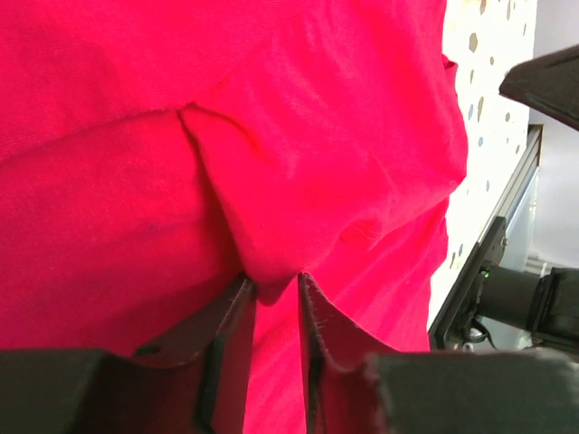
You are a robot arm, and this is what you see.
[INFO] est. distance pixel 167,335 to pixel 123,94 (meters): 0.064
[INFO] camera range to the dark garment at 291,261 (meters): Not in frame.
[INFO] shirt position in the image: 271,226
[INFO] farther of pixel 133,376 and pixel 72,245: pixel 72,245
